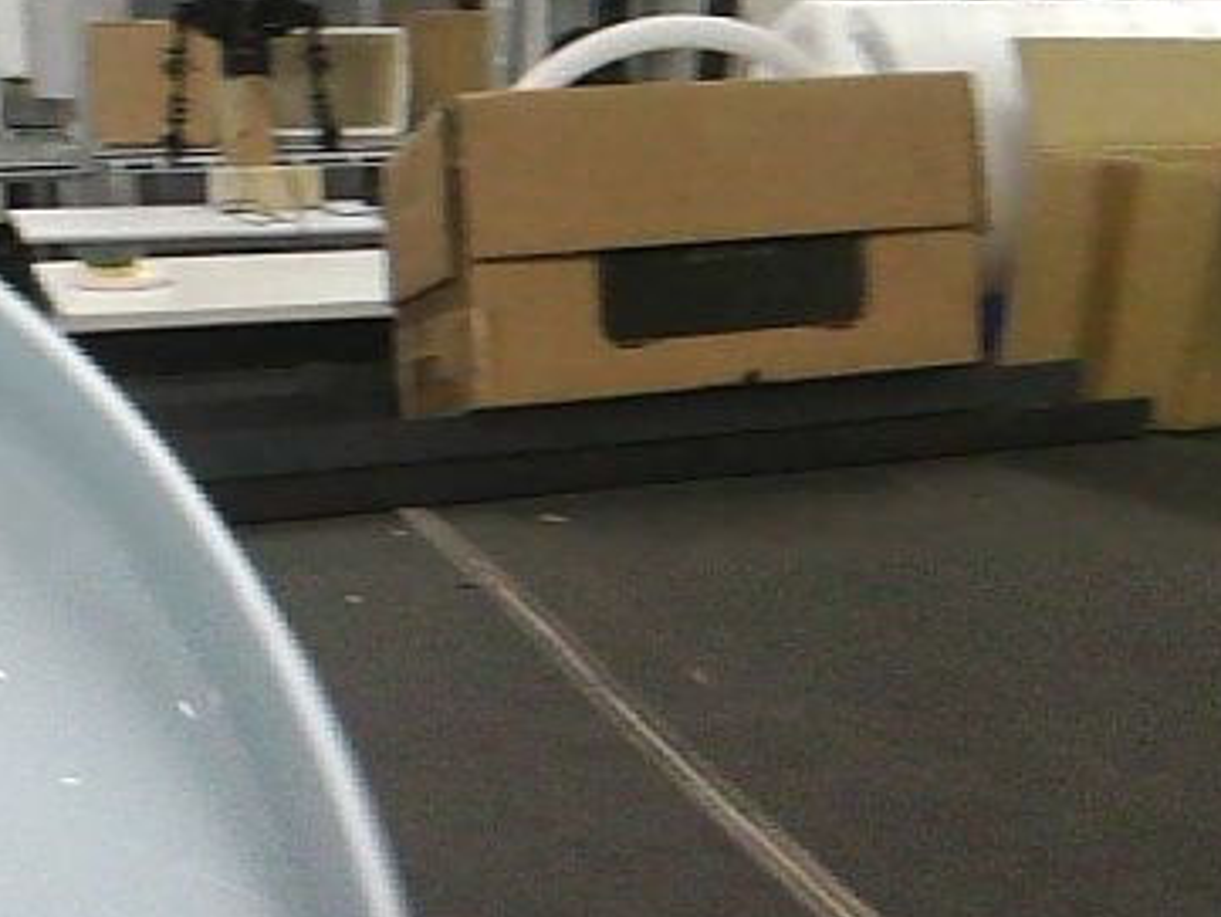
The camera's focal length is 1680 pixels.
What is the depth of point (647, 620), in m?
1.20
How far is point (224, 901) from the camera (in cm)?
15.7
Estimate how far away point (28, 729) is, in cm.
16.8
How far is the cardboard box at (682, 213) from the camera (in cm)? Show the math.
Physical size ~ 25.4 cm
Edges: (670, 86), (699, 385)
Apparent size = sqrt((699 - 670)**2 + (385 - 86)**2) = 300 px
Distance = focal length * physical size / apparent size = 1680 * 25.4 / 300 = 142.2 cm
